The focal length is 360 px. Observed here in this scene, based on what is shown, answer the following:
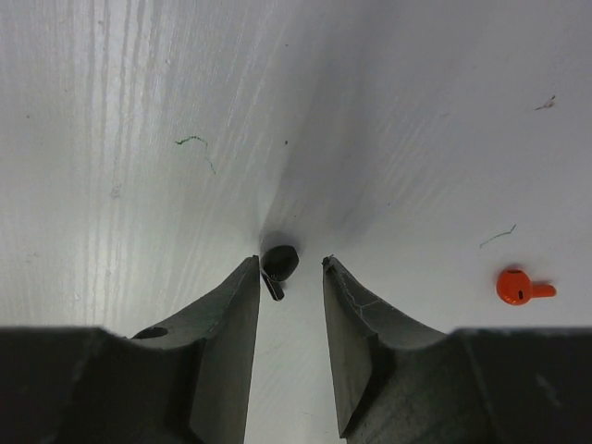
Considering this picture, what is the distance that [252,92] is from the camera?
117 mm

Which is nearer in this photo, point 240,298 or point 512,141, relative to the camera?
point 240,298

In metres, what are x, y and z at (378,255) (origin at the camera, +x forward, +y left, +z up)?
(0.163, -0.037, -0.015)

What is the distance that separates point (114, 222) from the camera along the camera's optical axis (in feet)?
0.48

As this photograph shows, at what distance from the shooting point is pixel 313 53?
0.362 ft

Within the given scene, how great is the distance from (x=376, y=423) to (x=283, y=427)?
229mm

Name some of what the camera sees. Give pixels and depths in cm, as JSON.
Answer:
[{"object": "black earbud", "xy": [278, 264], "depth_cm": 15.4}]

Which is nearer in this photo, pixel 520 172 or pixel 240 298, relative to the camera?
pixel 240 298

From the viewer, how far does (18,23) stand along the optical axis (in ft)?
0.34

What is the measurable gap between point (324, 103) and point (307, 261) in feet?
0.23

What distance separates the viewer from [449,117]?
0.12m

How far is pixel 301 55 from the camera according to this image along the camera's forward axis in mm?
111

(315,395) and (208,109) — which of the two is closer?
(208,109)

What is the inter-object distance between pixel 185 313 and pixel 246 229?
0.07m

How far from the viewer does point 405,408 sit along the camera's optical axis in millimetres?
51

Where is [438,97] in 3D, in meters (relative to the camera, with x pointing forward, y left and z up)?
(0.120, -0.048, 0.042)

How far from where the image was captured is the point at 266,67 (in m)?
0.11

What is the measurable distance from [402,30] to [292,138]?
48mm
